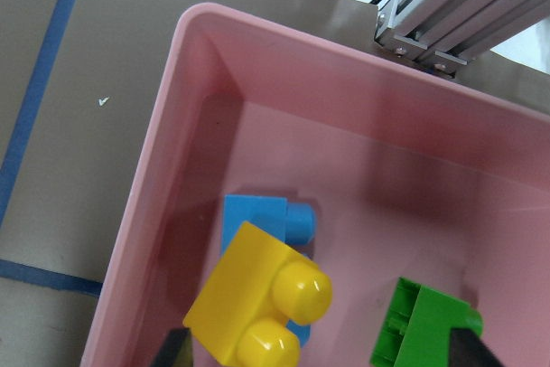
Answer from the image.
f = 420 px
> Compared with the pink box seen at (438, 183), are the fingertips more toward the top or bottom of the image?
The fingertips are closer to the bottom edge than the pink box seen at (438, 183).
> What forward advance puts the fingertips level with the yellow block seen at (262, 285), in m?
That'd be 0.04 m.
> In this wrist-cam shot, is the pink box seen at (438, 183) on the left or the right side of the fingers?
Easy: right.
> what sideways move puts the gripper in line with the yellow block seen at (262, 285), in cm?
Probably 3 cm to the left.
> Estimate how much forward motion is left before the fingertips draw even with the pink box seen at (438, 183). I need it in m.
The pink box seen at (438, 183) is 0.16 m ahead.
